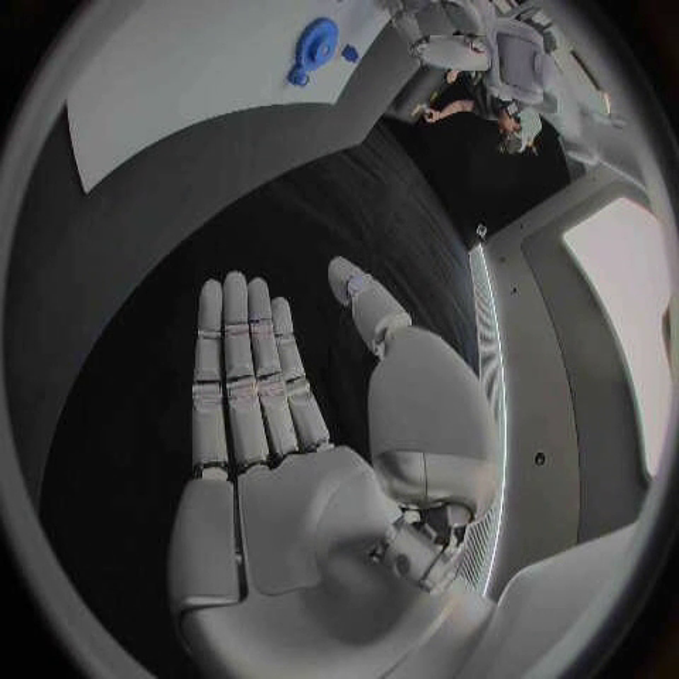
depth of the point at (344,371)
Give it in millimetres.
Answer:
I'd say 675 mm.
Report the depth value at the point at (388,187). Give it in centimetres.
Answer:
Roughly 152.8 cm.
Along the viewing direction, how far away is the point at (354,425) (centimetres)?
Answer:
Close to 63.2 cm.
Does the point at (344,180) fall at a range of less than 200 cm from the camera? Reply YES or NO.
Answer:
YES
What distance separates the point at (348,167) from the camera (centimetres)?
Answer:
Somewhere near 118.8 cm.
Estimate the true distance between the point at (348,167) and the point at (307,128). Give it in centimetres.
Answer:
They're about 114.6 cm apart.
